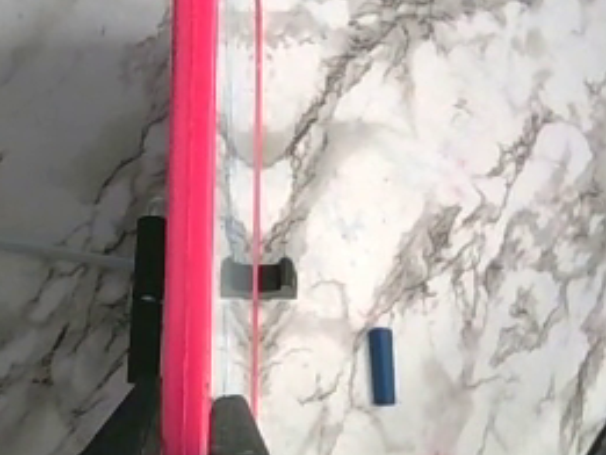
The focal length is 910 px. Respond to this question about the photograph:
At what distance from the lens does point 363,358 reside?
1.618 ft

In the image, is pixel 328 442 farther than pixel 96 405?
Yes

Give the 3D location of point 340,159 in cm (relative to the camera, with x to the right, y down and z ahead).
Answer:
(1.9, -3.7, 50.4)

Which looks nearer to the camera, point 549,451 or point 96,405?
point 96,405

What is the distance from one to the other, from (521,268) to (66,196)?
0.343 meters

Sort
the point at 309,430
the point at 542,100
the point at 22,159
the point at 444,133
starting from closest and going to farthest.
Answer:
the point at 22,159
the point at 309,430
the point at 444,133
the point at 542,100

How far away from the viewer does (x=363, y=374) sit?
1.612ft

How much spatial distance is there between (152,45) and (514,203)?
29.7cm

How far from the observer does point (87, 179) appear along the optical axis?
0.386 meters

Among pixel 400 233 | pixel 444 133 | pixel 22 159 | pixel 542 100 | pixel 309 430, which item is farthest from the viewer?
pixel 542 100

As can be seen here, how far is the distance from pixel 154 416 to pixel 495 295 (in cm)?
48.8

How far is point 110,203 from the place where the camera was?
0.393 meters

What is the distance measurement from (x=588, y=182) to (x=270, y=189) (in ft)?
1.077

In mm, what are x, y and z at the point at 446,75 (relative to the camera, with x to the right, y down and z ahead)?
(89, -94, 589)

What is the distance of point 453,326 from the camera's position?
21.81 inches

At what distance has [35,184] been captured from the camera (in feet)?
1.208

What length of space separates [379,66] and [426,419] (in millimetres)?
205

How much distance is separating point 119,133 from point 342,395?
0.181m

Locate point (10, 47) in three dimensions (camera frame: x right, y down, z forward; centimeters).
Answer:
(-12.0, -7.4, 37.0)

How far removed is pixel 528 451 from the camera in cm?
59.1

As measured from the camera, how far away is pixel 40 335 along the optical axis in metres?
0.357

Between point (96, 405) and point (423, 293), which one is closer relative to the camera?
point (96, 405)

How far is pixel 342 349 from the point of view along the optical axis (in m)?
0.483
